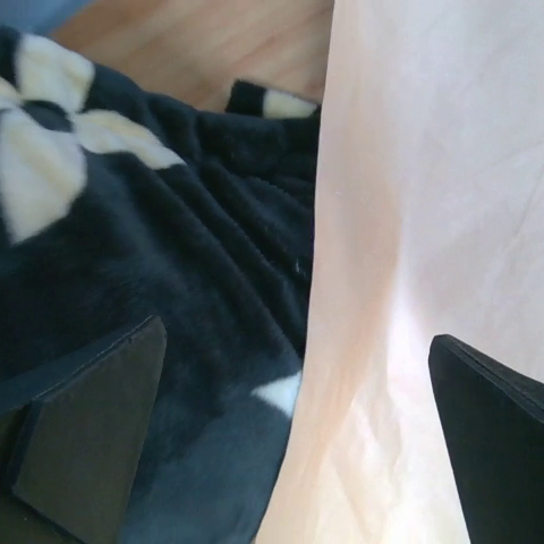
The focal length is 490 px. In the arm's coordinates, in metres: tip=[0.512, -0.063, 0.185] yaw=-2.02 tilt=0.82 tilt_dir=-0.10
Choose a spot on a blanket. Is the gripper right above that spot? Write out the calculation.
Blanket: pixel (41, 206)
Going straight down, the gripper lands at: (384, 281)
Gap right in the image: about -0.092 m
Gap up in the image: about 0.039 m
Image right, in the arm's axes = (cos(yaw), sin(yaw)) = (cos(-2.02), sin(-2.02)) = (-0.434, -0.901)
Image up, in the arm's axes = (-sin(yaw), cos(yaw)) = (0.901, -0.434)
Move = gap right * image right + gap up * image up = -0.092 * (-0.434, -0.901) + 0.039 * (0.901, -0.434) = (0.075, 0.066) m
Goal = tip + move = (0.512, -0.063) + (0.075, 0.066) = (0.587, 0.003) m
Length of the move = sqrt(0.075^2 + 0.066^2) = 0.100 m
Lined up (within 0.02 m)? 0.100 >= 0.02, so no
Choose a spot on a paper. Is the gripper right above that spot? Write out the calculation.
Paper: pixel (542, 178)
Going straight down, the gripper lands at: (384, 281)
Gap right in the image: about 0.085 m
Gap up in the image: about 0.062 m
Image right, in the arm's axes = (cos(yaw), sin(yaw)) = (cos(-2.02), sin(-2.02)) = (-0.434, -0.901)
Image up, in the arm's axes = (-sin(yaw), cos(yaw)) = (0.901, -0.434)
Move = gap right * image right + gap up * image up = 0.085 * (-0.434, -0.901) + 0.062 * (0.901, -0.434) = (0.019, -0.103) m
Goal = tip + move = (0.512, -0.063) + (0.019, -0.103) = (0.531, -0.166) m
Length of the move = sqrt(0.019^2 + (-0.103)^2) = 0.105 m
Lined up (within 0.02 m)? 0.105 >= 0.02, so no
